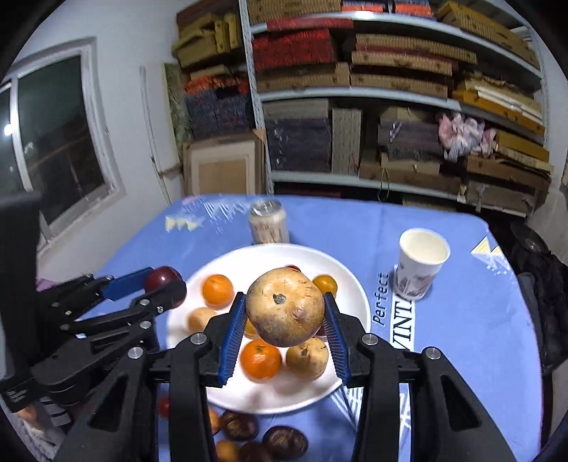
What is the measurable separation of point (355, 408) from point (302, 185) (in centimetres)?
132.5

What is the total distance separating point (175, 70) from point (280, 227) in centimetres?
164.1

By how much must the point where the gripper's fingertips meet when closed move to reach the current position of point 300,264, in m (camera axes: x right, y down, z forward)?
(0.023, -0.003, 0.211)

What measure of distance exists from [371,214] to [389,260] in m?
0.142

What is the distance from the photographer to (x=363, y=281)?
318 millimetres

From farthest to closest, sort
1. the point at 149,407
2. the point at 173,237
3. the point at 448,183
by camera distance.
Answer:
the point at 448,183 → the point at 173,237 → the point at 149,407

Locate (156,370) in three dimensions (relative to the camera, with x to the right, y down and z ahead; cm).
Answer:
(-4.7, 4.6, 6.0)

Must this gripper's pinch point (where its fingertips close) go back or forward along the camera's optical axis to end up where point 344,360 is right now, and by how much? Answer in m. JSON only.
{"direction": "back", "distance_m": 0.060}

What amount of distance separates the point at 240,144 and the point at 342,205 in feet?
3.211

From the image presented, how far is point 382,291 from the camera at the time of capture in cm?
29.8

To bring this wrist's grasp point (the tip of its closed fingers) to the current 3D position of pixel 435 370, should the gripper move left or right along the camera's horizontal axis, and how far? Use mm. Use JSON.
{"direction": "right", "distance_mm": 51}

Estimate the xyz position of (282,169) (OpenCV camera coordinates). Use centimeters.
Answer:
(-1.7, -47.0, 135.0)

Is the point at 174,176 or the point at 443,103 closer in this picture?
the point at 443,103

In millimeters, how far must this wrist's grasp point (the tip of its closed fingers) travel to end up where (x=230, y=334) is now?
52

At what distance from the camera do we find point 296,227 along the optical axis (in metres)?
0.448

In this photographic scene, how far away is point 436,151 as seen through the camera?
89.8 cm

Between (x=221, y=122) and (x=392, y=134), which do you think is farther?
(x=221, y=122)

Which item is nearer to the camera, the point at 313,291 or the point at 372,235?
the point at 313,291

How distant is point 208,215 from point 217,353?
1.692 ft

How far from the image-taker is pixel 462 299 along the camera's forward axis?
25.0 centimetres

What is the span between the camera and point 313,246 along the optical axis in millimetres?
396

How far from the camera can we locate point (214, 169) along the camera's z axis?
1.341 m

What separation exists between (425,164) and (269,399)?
125.9 cm

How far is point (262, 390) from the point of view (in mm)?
197

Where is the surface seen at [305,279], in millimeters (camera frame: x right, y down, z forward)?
(11, 20, 118)

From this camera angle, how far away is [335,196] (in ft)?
4.358

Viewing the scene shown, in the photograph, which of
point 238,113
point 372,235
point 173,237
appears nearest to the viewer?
point 372,235
